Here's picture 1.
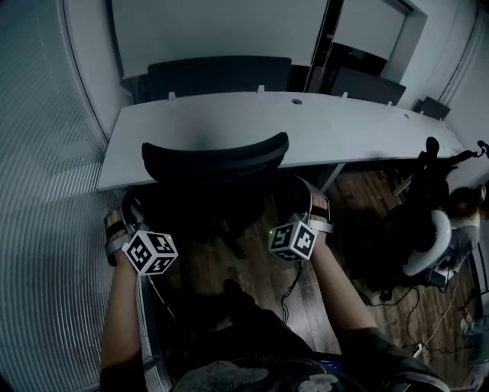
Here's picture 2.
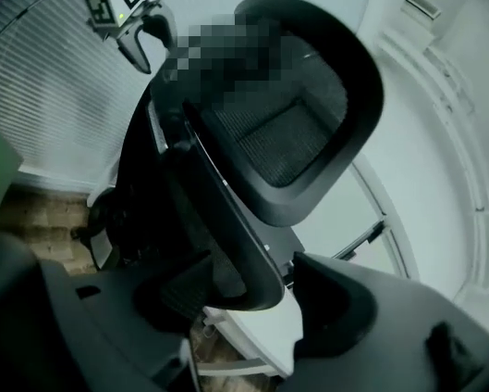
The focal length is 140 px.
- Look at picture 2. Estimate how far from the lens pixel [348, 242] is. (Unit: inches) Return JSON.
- {"value_in": 39.5}
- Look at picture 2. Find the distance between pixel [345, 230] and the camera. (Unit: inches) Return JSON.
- {"value_in": 39.7}
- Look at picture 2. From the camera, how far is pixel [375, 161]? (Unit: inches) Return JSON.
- {"value_in": 32.2}
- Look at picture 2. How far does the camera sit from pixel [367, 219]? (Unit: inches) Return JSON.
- {"value_in": 37.9}
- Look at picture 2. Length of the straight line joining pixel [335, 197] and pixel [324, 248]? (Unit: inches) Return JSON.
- {"value_in": 17.5}
